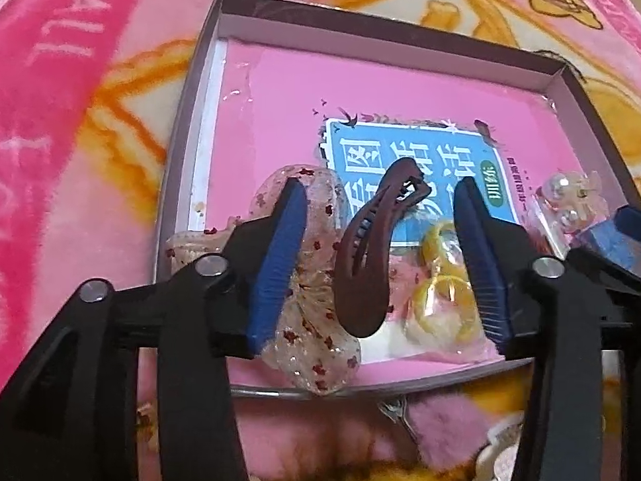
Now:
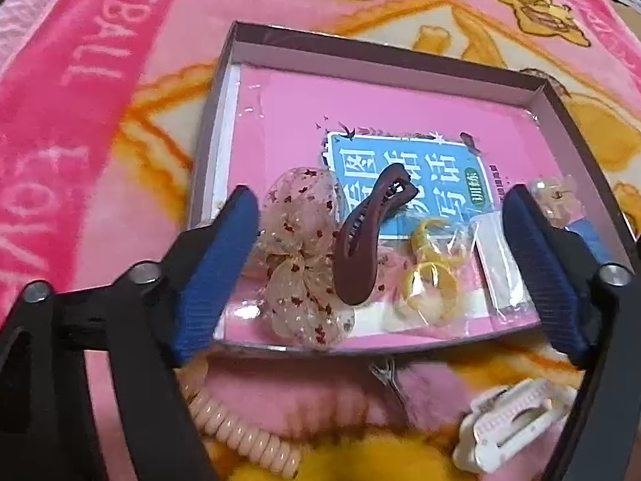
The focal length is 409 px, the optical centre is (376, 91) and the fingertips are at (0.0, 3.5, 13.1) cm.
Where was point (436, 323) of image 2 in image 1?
[451, 346]
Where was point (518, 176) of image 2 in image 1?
[537, 170]
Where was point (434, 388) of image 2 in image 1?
[451, 425]
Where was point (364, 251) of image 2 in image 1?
[372, 264]
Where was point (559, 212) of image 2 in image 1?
[583, 212]
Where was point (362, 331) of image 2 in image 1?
[368, 359]
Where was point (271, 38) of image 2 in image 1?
[262, 9]
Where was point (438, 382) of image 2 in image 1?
[456, 418]
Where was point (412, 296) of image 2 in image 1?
[426, 316]
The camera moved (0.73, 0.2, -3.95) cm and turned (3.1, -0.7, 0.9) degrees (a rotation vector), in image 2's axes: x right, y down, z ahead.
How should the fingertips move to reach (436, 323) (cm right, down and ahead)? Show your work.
Same point in image 1: (451, 346)
Lens distortion: too large to triangulate
Depth by eye ≈ 19.6 cm
Right of the camera ≈ 3.3 cm
Down from the camera ≈ 12.7 cm
Offset = (right, down, depth) - fingertips = (3.3, 12.7, 19.6) - (0.0, 3.5, 13.1) = (3.3, 9.2, 6.5) cm
Between the fingers? no
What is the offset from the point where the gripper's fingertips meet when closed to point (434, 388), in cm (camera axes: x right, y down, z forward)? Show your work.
Same point in image 1: (451, 425)
Lens distortion: too large to triangulate
Depth by eye ≈ 15.6 cm
Right of the camera ≈ 2.8 cm
Down from the camera ≈ 14.2 cm
Offset = (right, down, depth) - fingertips = (2.8, 14.2, 15.6) - (0.0, 3.5, 13.1) = (2.8, 10.7, 2.5) cm
Between the fingers? no
